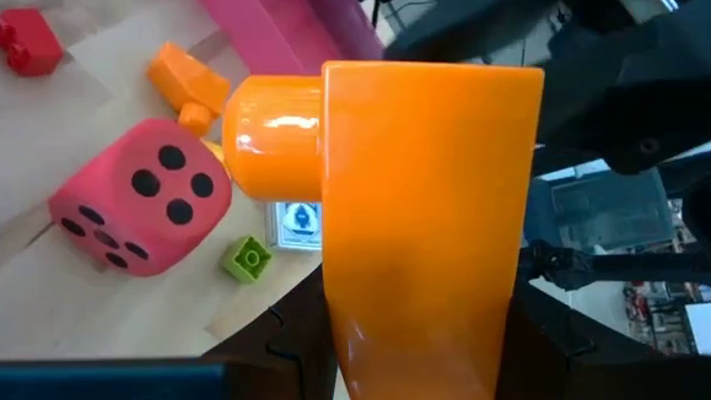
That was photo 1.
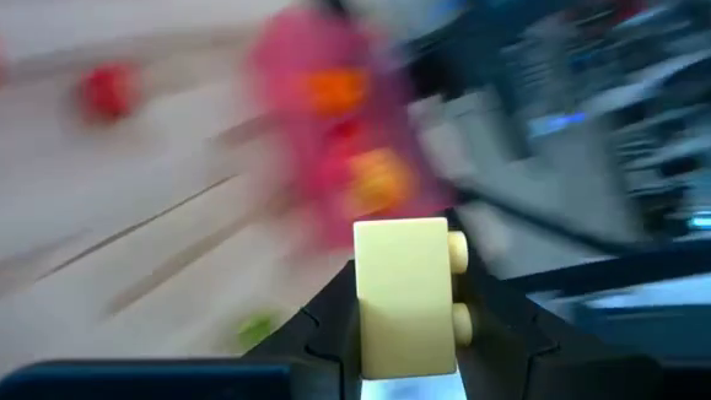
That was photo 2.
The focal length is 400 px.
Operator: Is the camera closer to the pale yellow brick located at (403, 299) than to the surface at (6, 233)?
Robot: yes
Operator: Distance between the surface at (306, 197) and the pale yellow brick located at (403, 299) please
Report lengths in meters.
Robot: 0.350
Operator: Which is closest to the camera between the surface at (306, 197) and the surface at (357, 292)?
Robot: surface at (357, 292)
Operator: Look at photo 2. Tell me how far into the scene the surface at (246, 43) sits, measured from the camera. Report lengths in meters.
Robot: 0.438
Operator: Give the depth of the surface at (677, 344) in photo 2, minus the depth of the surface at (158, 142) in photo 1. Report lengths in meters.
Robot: 1.718
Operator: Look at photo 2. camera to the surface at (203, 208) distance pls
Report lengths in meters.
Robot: 0.341
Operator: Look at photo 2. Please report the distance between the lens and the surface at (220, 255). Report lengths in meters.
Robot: 0.339
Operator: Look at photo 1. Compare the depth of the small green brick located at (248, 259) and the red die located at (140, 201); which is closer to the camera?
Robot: red die
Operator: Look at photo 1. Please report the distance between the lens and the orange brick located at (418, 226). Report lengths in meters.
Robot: 0.072
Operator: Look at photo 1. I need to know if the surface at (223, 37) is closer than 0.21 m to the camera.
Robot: no
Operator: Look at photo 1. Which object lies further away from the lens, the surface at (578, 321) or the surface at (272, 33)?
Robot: surface at (272, 33)
